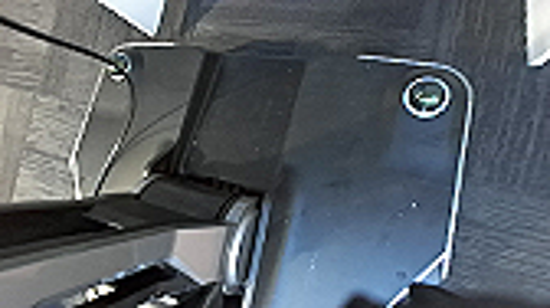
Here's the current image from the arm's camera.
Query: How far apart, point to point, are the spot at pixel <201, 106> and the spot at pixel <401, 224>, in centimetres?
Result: 38.2 centimetres
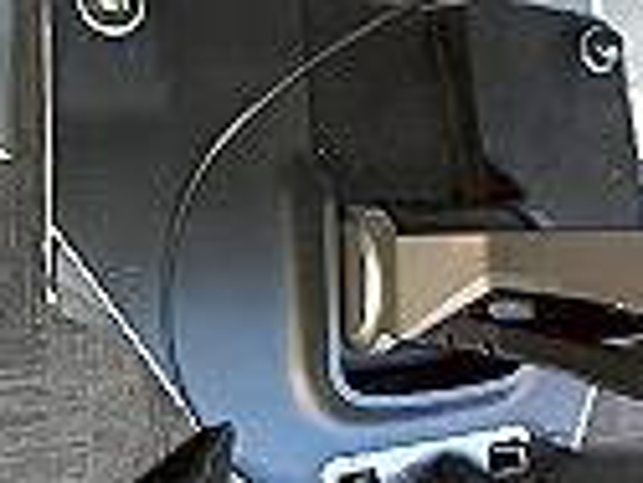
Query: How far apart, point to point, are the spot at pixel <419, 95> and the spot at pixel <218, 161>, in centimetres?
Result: 25.5 centimetres
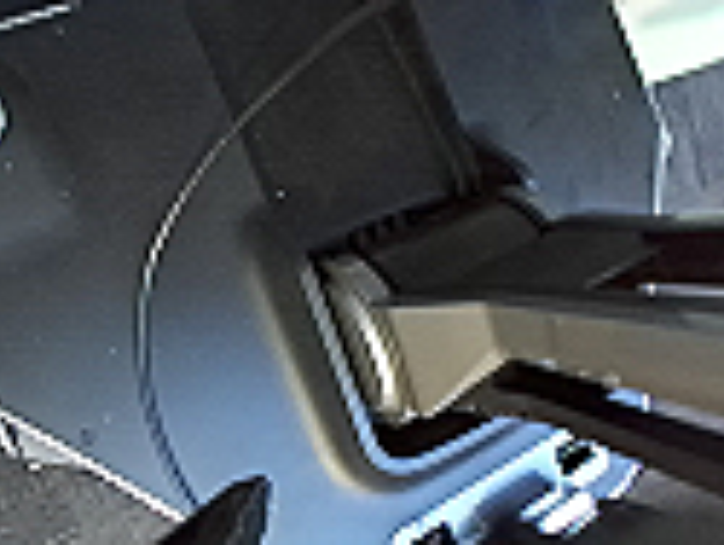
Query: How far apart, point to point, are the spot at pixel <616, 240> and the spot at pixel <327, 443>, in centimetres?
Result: 24.4 centimetres
